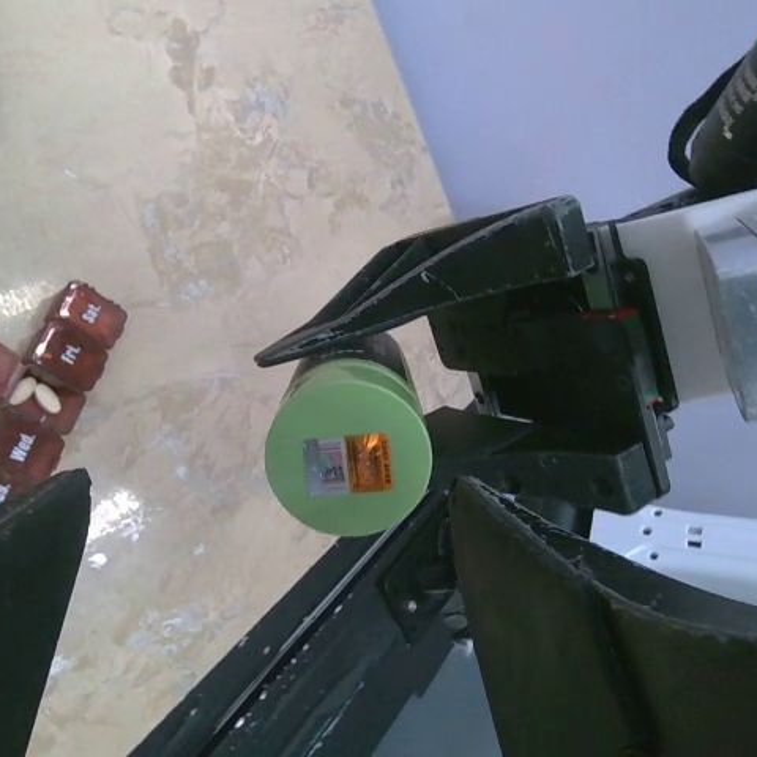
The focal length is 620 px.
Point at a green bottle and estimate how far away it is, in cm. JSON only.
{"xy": [347, 442], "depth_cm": 18.0}
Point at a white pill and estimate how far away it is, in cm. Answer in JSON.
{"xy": [46, 398], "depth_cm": 34.3}
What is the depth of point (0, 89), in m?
0.36
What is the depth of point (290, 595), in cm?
45.6
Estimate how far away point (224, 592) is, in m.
0.42
